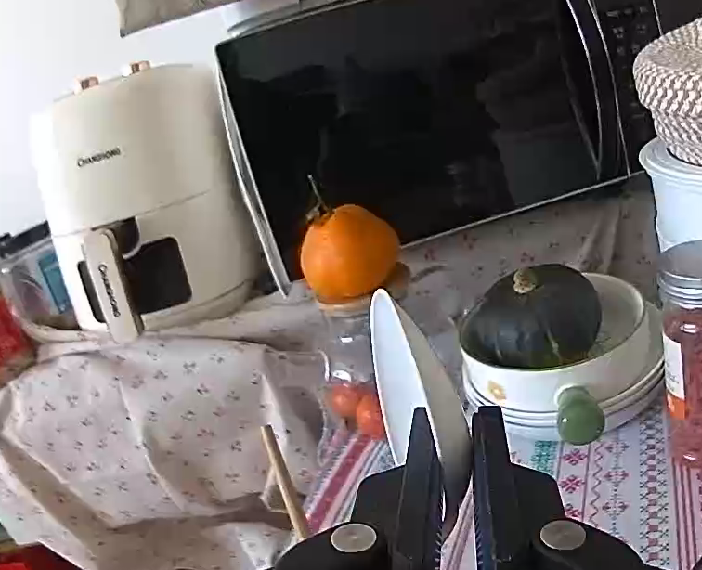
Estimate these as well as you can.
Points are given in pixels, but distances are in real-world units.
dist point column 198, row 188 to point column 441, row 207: 27 centimetres
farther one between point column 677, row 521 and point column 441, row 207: point column 441, row 207
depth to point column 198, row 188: 61 centimetres
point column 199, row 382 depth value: 57 centimetres
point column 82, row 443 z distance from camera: 59 centimetres
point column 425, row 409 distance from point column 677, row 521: 28 centimetres
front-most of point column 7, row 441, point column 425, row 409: point column 425, row 409
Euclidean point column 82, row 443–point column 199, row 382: 17 centimetres
